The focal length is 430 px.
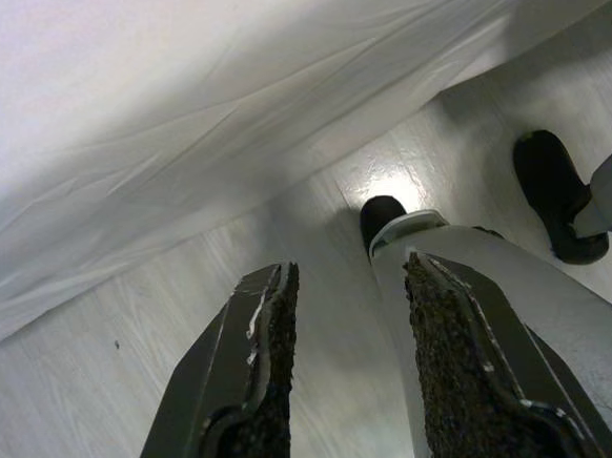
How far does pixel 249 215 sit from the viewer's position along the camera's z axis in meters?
0.615

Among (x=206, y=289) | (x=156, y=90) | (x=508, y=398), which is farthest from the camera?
(x=206, y=289)

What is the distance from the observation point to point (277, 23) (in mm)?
167

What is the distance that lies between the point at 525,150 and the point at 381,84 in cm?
40.2

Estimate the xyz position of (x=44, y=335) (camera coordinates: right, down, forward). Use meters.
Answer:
(-0.414, 0.169, 0.672)

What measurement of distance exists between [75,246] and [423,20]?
0.235 meters

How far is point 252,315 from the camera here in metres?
0.077

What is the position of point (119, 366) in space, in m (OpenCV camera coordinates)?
(-0.290, 0.214, 0.659)

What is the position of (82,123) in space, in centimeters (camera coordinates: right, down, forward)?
(-9.2, -4.3, 17.5)

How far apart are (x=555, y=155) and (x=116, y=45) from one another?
1.884 ft

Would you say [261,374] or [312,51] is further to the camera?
[312,51]

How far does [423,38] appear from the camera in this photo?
0.751 ft

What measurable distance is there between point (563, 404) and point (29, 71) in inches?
8.01

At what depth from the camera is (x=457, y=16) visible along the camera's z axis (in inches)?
8.78

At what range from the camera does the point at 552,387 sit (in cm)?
6.2

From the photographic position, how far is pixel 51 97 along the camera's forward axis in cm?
17.1

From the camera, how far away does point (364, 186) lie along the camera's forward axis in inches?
23.86

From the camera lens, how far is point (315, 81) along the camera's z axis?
0.212 meters

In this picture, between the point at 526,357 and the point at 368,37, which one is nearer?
the point at 526,357

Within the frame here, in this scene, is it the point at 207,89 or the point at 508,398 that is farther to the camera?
the point at 207,89

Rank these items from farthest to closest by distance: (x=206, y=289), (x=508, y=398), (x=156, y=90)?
(x=206, y=289), (x=156, y=90), (x=508, y=398)

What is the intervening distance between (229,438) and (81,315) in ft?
2.292

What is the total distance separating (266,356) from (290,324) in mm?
25
